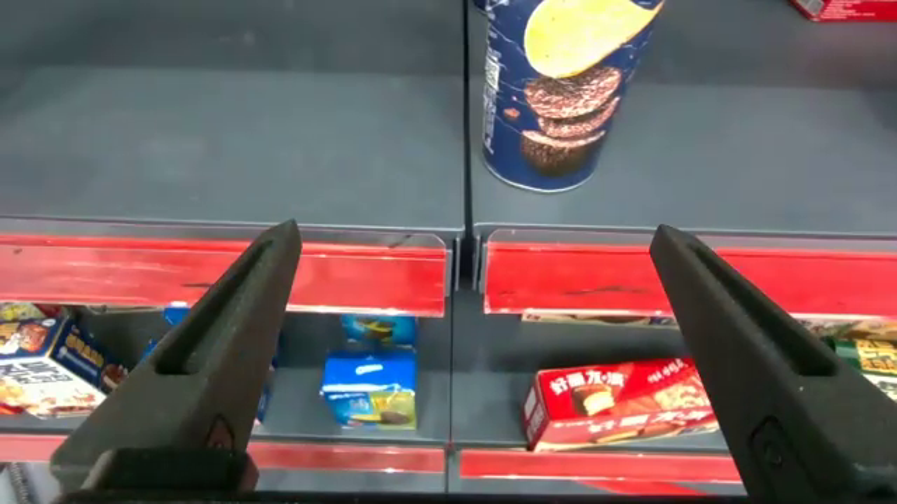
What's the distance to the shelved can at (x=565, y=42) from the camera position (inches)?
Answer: 7.8in
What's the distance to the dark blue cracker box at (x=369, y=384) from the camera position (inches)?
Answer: 18.7in
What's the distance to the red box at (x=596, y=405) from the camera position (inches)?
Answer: 19.4in
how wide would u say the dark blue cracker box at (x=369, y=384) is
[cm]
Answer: 9.6cm
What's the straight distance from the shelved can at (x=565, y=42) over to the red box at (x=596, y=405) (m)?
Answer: 0.406m
